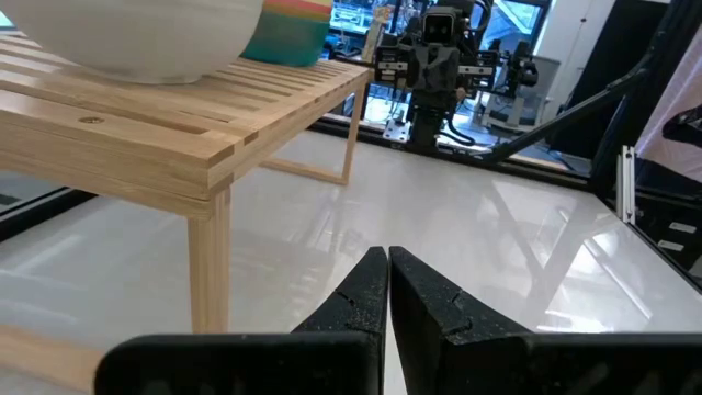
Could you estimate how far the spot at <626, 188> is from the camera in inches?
24.9
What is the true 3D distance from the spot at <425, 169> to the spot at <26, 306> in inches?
22.8
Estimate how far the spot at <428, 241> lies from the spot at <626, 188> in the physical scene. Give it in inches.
17.5
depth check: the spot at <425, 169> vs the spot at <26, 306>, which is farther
spot at <425, 169>
